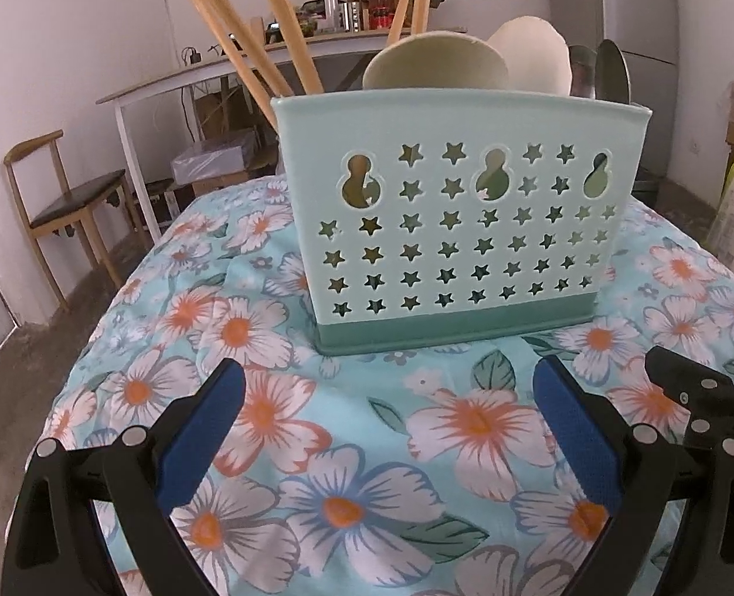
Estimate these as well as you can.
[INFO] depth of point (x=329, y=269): 172 millimeters
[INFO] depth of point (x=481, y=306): 193 millimeters
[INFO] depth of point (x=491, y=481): 132 millimeters
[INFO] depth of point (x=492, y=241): 166 millimeters
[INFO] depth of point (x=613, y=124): 123 millimeters
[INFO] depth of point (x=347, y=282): 178 millimeters
